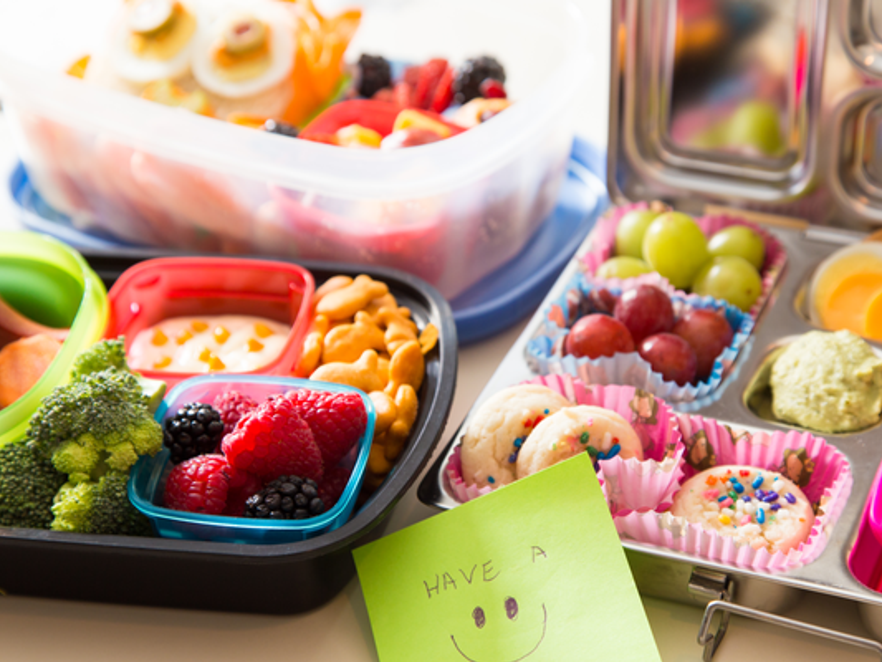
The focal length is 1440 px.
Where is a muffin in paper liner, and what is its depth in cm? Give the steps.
Pixel: (748, 452)
Edges: (614, 518), (849, 472)
Size in pixels = sqrt((849 - 614)^2 + (518 - 472)^2) = 239 px
Physical size: about 8.5 cm
Depth = focal length * physical size / size in pixels = 1440 * 8.5 / 239 = 51.2 cm
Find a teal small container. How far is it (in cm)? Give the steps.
Pixel: (240, 527)
Edges: (128, 487), (369, 447)
Size in pixels = sqrt((369 - 128)^2 + (487 - 447)^2) = 244 px
Physical size: about 7.9 cm
Depth = focal length * physical size / size in pixels = 1440 * 7.9 / 244 = 46.6 cm
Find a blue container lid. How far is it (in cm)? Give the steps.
Pixel: (470, 303)
Edges: (23, 219), (575, 249)
Size in pixels = sqrt((575 - 23)^2 + (249 - 219)^2) = 553 px
Physical size: about 26.1 cm
Depth = focal length * physical size / size in pixels = 1440 * 26.1 / 553 = 68.0 cm
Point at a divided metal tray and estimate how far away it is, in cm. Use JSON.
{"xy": [844, 532], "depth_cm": 47.2}
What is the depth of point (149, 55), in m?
0.72
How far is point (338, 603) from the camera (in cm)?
49.1
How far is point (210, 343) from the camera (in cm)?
56.9
